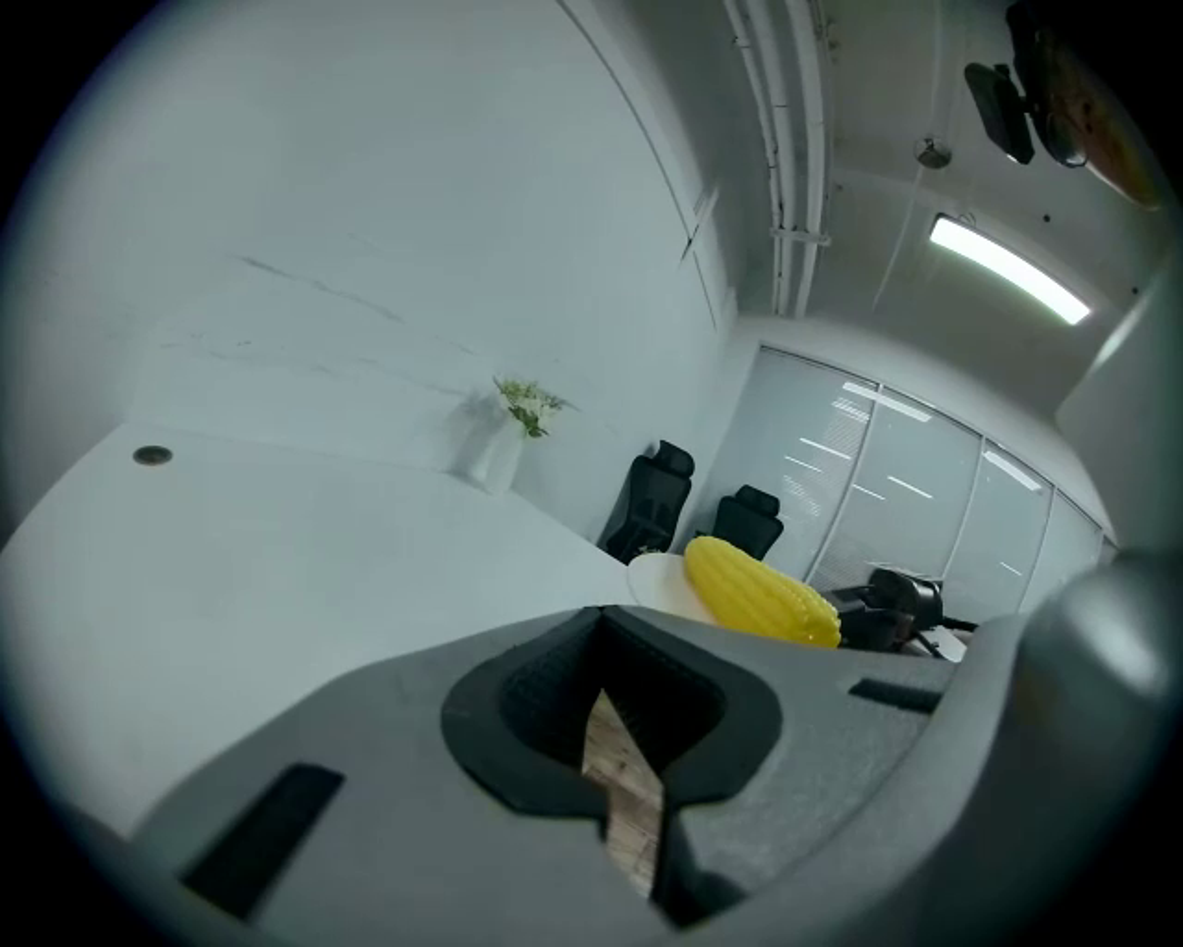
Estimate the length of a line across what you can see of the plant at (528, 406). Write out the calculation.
Real size ≈ 15.0 cm
Opposite edges: (498, 387), (548, 419)
Size in pixels = √((548 - 498)² + (419 - 387)²) = 59 px
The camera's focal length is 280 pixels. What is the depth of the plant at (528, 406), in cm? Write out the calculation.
Depth = focal length × real size / size in pixels = 280 × 15.0 / 59 = 71.2 cm
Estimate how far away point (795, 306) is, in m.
1.997
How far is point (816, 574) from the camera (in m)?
1.901
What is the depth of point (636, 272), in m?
1.029
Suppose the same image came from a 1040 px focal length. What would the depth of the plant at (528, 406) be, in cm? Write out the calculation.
Depth = focal length × real size / size in pixels = 1040 × 15.0 / 59 = 264.4 cm
